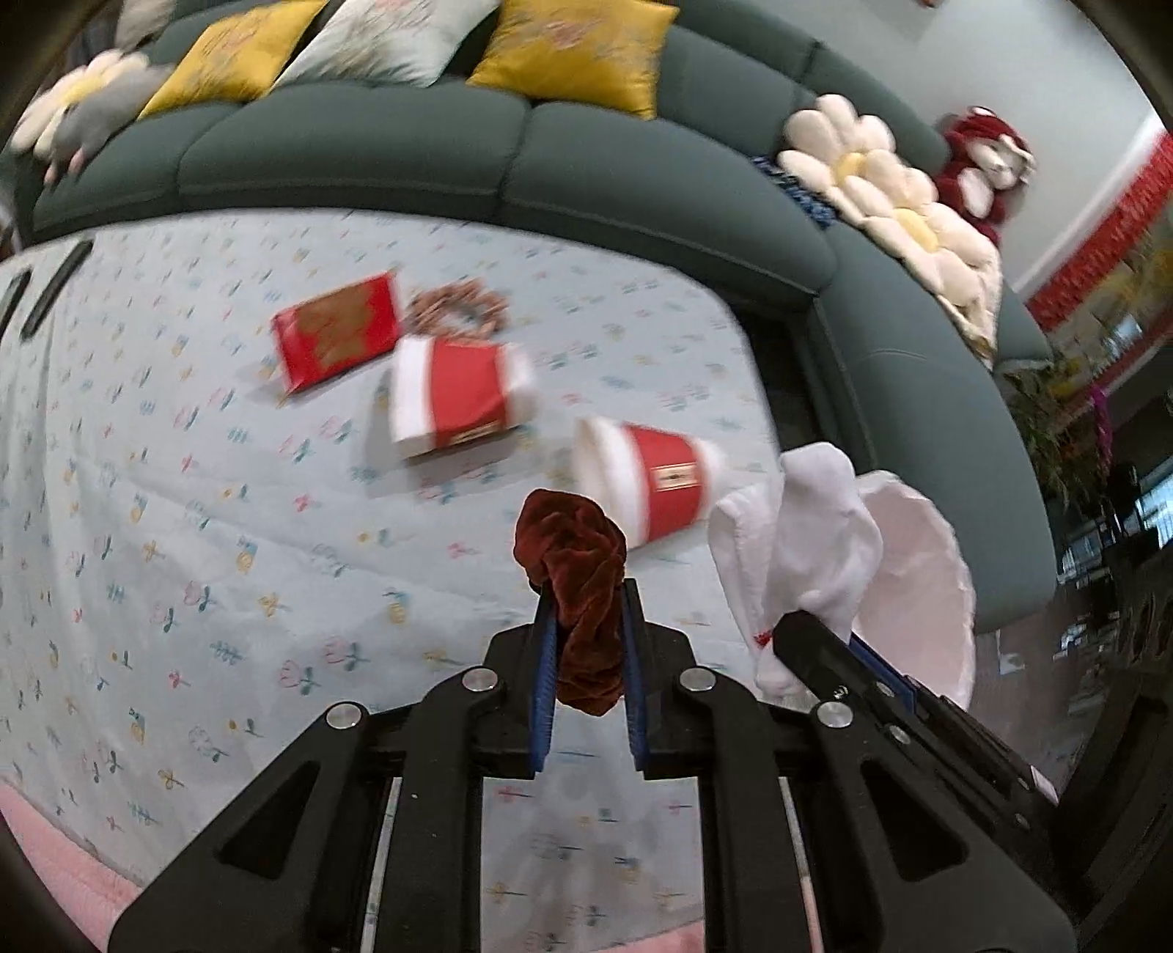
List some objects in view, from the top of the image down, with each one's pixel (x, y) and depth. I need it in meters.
white flower cushion: [849, 160]; 0.946 m
beaded bracelet: [465, 309]; 0.331 m
red packet: [319, 339]; 0.246 m
red and white paper cup: [446, 392]; 0.254 m
red and white paper cup: [653, 484]; 0.260 m

